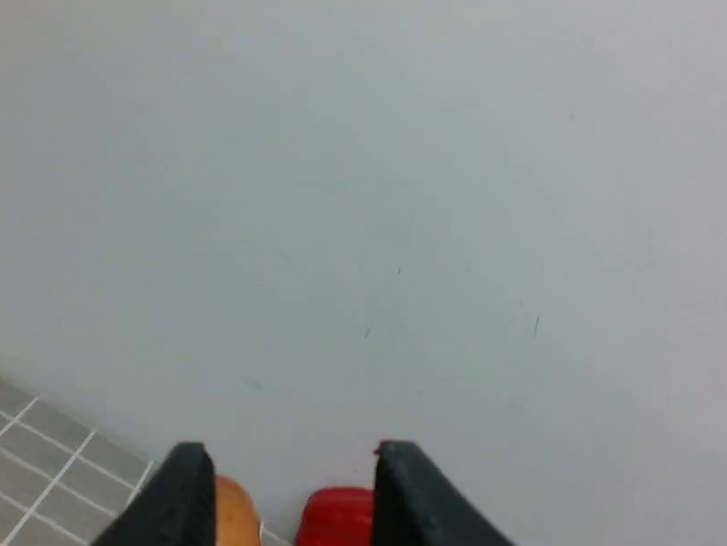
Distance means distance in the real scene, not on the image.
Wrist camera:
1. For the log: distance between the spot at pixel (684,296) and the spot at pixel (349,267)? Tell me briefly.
154 mm
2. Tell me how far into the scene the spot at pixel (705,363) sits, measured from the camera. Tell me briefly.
Somewhere near 400 mm.
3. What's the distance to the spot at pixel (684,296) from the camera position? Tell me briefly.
390 mm or so.
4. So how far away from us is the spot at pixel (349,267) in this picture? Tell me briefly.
Roughly 394 mm from the viewpoint.
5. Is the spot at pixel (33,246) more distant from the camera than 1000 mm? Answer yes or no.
No.
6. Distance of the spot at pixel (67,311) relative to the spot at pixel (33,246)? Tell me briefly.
That's roughly 39 mm.
